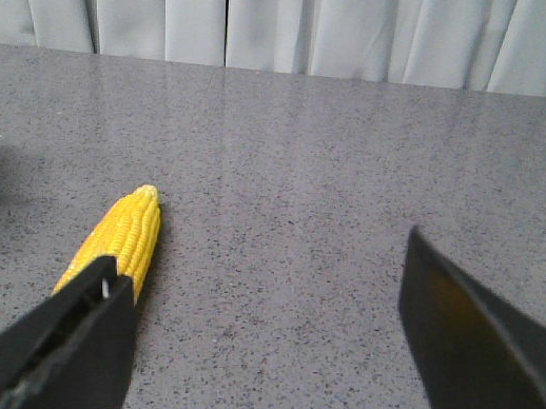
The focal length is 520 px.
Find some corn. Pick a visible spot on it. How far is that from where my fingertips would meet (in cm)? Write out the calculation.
Where the fingertips would meet: pixel (267, 288), depth: about 11.7 cm
Corn: pixel (116, 240), depth: about 36.4 cm
Ahead = object depth - fingertip depth = 36.4 - 11.7 = 24.7 cm
Right of the fingertips: about -9.9 cm
Down from the fingertips: about 3.4 cm
Distance = sqrt(ahead^2 + right^2 + down^2) = sqrt(24.7^2 + (-9.9)^2 + 3.4^2) = 26.8 cm
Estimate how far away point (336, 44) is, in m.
0.76
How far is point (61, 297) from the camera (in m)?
0.09
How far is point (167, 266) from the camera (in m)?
0.41
